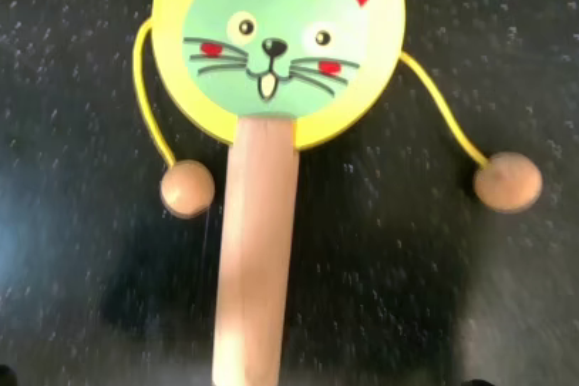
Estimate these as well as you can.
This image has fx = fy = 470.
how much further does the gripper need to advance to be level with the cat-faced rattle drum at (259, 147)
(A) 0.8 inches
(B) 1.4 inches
B
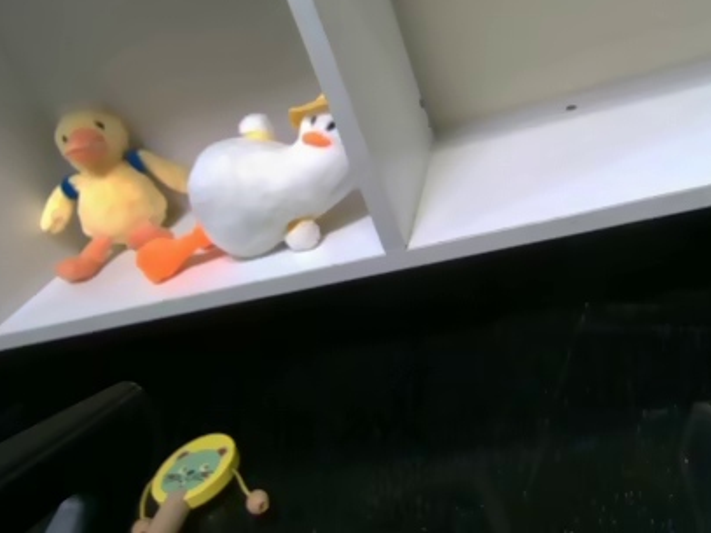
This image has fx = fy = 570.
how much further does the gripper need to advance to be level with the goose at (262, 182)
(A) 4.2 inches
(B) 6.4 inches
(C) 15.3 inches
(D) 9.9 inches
D
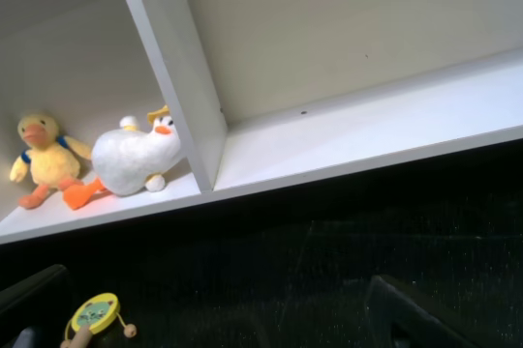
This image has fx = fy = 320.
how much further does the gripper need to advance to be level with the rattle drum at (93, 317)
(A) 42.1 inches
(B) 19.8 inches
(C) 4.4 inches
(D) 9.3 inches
C
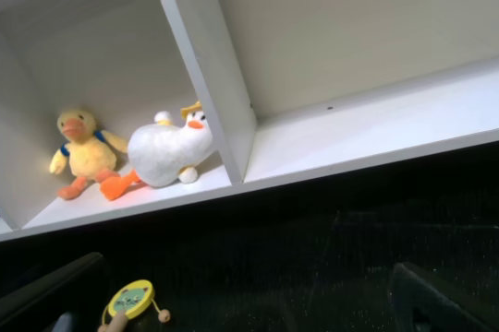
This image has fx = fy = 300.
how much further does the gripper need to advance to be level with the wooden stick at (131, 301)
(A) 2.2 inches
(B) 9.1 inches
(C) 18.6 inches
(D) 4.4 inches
D
